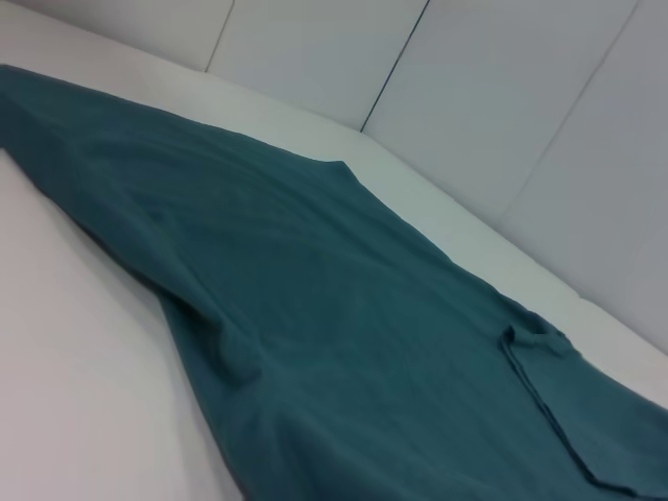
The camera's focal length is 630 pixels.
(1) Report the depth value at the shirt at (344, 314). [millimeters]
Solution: 488 mm
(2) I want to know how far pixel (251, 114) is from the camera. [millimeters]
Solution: 976 mm
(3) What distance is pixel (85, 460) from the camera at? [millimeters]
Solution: 261 mm
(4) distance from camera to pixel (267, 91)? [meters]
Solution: 1.165 m
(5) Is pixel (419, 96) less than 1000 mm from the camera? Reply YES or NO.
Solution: NO
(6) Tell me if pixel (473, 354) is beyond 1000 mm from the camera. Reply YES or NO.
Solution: NO
